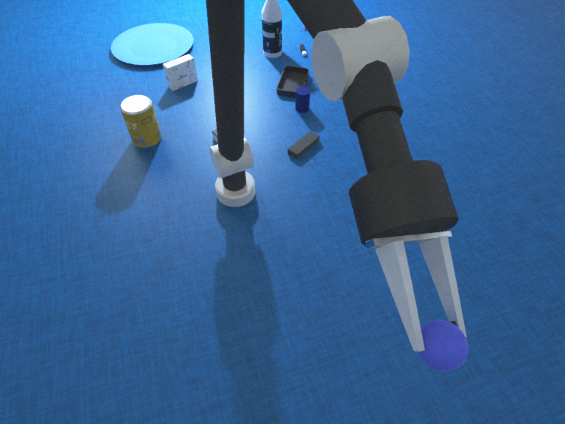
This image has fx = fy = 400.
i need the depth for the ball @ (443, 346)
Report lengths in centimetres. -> Approx. 31.4 centimeters.
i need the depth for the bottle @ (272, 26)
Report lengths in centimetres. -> Approx. 119.9 centimeters.
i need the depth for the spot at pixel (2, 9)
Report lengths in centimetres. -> Approx. 148.2 centimeters.
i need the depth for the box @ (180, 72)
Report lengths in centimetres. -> Approx. 114.4 centimeters.
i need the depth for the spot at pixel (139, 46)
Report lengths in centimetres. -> Approx. 131.2 centimeters.
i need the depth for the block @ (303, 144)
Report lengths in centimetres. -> Approx. 99.8 centimeters.
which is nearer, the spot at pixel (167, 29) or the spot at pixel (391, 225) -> The spot at pixel (391, 225).
